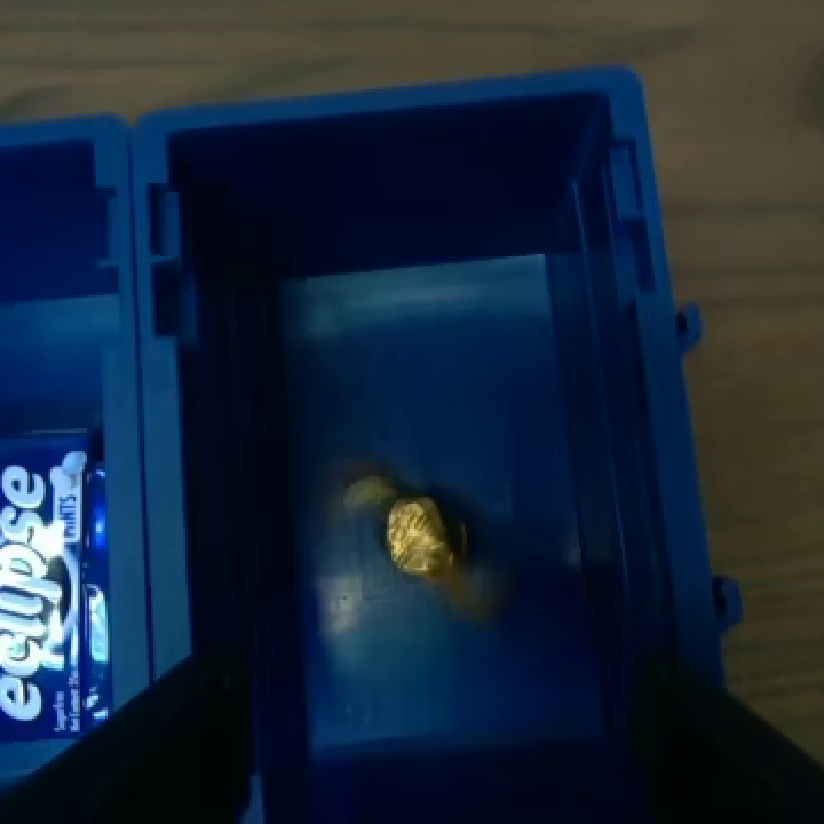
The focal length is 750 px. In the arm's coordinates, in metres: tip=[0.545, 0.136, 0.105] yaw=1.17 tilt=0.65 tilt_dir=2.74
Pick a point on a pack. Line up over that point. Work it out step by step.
Pack: at (21, 589)
Where the gripper would land: (450, 589)
Error right in the image ≈ -0.106 m
Error up in the image ≈ -0.001 m
Image right, in the arm's axes = (cos(yaw), sin(yaw)) = (cos(1.17), sin(1.17)) = (0.390, 0.921)
Image up, in the arm's axes = (-sin(yaw), cos(yaw)) = (-0.921, 0.390)
Move = error right × image right + error up × image up = -0.106 × (0.390, 0.921) + (-0.001) × (-0.921, 0.390) = (-0.040, -0.098) m
New position = tip + move = (0.545, 0.136) + (-0.040, -0.098) = (0.505, 0.038) m
Length of the move = √((-0.040)² + (-0.098)²) = 0.106 m
Lined up before the move (within 0.02 m)? 0.106 ≥ 0.02, so no
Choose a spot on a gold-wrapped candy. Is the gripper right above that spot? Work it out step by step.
Gold-wrapped candy: at (422, 534)
Where the gripper would land: (450, 589)
Error right in the image ≈ -0.008 m
Error up in the image ≈ 0.015 m
Image right, in the arm's axes = (cos(yaw), sin(yaw)) = (cos(1.17), sin(1.17)) = (0.390, 0.921)
Image up, in the arm's axes = (-sin(yaw), cos(yaw)) = (-0.921, 0.390)
Move = error right × image right + error up × image up = -0.008 × (0.390, 0.921) + 0.015 × (-0.921, 0.390) = (-0.017, -0.002) m
New position = tip + move = (0.545, 0.136) + (-0.017, -0.002) = (0.528, 0.134) m
Length of the move = √((-0.017)² + (-0.002)²) = 0.017 m
Lined up (within 0.02 m)? 0.017 < 0.02, so yes
